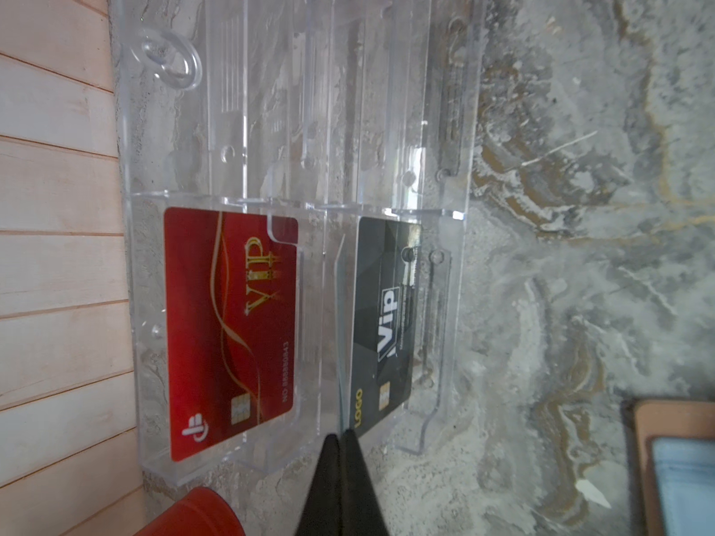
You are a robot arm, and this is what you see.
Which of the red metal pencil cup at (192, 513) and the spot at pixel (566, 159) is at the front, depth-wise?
That's the spot at pixel (566, 159).
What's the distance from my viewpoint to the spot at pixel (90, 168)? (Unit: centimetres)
It's about 29.1 centimetres away.
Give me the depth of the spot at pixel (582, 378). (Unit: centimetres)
Around 13.0 centimetres.
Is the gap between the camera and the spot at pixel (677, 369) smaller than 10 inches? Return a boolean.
true
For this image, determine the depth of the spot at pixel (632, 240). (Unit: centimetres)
12.1 centimetres or so.
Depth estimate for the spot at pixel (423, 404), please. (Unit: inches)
Roughly 6.3 inches.
